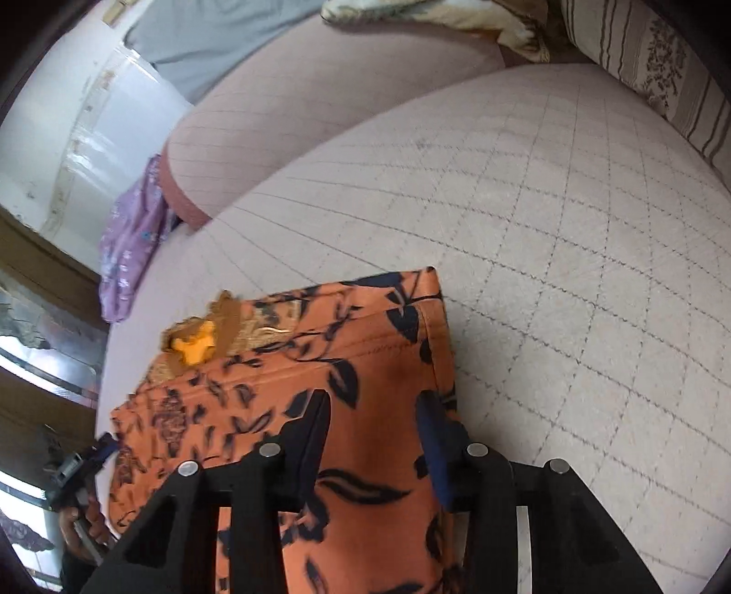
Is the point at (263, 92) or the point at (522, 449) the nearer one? The point at (522, 449)
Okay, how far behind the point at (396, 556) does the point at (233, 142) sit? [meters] 0.230 m
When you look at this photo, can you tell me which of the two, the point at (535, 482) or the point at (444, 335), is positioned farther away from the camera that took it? The point at (444, 335)
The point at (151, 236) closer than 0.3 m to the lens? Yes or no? No
